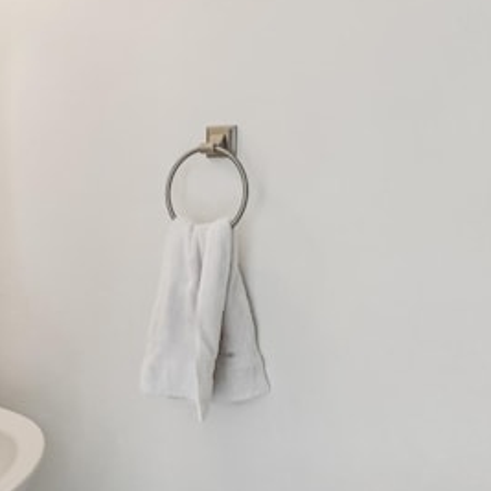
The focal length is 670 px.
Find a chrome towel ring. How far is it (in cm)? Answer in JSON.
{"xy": [214, 151], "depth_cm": 113.5}
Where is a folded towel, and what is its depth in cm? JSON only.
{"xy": [203, 322], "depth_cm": 106.8}
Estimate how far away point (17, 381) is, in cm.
145.1
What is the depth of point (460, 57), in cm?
96.6
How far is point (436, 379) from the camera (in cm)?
98.8
